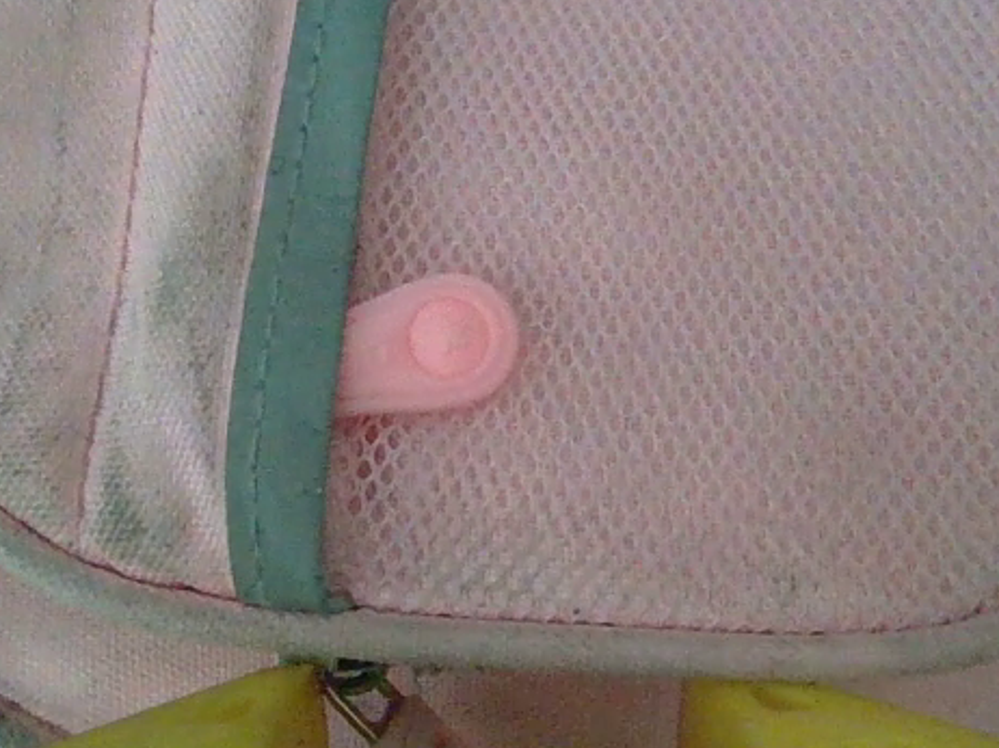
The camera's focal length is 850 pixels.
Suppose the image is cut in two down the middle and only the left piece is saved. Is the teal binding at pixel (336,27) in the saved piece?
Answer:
Yes
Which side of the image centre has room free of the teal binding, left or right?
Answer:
Right
